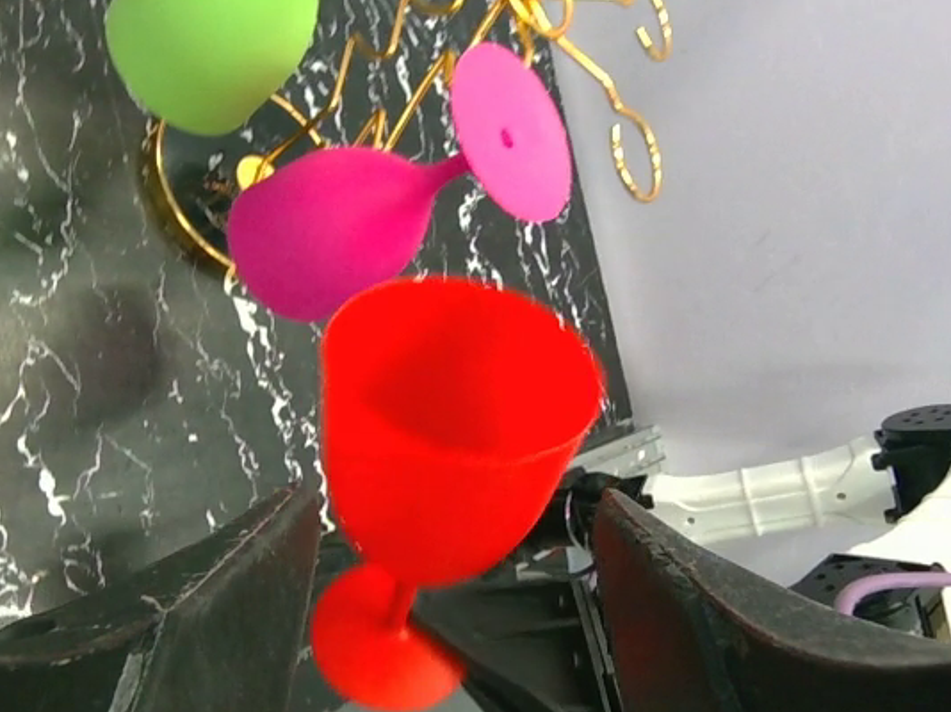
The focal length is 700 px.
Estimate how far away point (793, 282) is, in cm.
78.5
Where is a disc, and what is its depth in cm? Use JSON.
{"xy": [389, 670], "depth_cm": 30.1}
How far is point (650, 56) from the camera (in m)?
0.857
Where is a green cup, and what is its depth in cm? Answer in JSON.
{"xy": [202, 47], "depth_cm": 31.3}
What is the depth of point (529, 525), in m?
0.225
